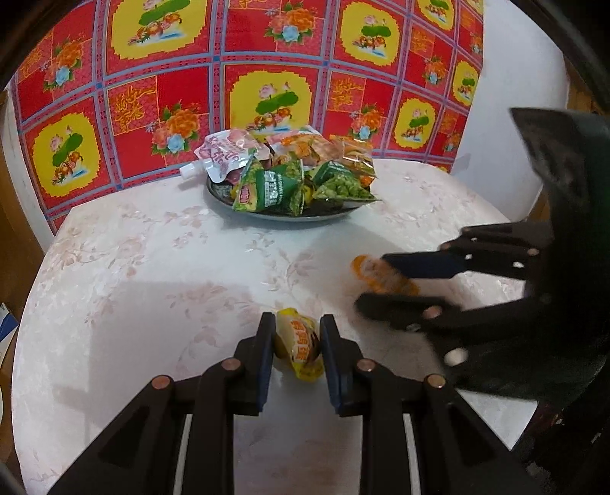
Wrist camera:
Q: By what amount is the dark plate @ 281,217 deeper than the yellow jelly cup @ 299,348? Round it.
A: 0.08 m.
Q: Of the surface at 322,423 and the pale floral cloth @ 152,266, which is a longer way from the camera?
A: The pale floral cloth @ 152,266.
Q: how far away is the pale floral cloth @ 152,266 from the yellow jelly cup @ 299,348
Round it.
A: 0.13 m.
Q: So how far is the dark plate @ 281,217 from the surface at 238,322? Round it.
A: 0.09 m.
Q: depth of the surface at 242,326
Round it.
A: 0.13 m.
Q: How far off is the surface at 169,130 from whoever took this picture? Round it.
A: 0.23 m.
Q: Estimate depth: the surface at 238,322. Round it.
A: 0.13 m.
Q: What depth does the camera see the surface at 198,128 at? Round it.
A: 0.24 m.
